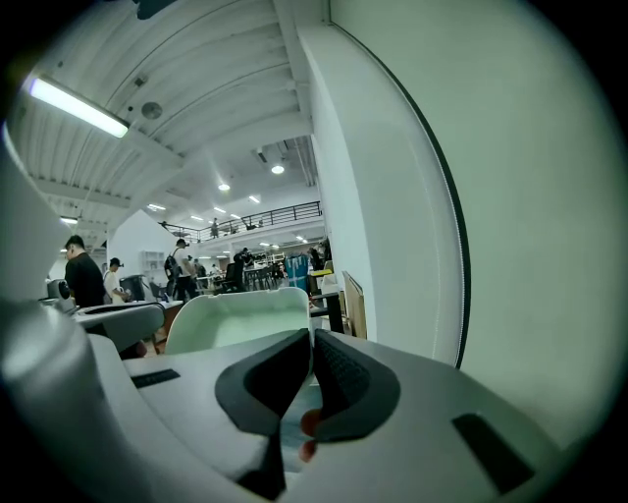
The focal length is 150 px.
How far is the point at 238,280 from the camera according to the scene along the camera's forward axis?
2627mm

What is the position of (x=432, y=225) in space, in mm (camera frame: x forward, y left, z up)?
(278, -264, 61)

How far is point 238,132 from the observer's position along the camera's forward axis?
1.523 metres

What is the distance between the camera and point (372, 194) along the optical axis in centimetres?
29.1

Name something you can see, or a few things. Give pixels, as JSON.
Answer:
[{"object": "soap dish", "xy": [235, 319]}]

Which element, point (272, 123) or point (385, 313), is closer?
point (385, 313)

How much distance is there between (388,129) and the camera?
28.9cm

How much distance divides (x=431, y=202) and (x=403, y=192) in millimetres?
74

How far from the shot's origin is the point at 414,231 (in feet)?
0.925

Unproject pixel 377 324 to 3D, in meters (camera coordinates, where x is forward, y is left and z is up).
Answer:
(0.288, -0.135, -0.156)

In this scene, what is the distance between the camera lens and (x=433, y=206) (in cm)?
27.8

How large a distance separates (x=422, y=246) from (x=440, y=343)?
10.31 inches

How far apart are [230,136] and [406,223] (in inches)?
93.71

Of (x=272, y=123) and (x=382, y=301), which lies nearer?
(x=382, y=301)

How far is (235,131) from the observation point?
59.64 inches

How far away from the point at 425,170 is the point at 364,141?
0.535 ft

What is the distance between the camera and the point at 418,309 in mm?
279

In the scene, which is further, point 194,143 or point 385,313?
point 194,143
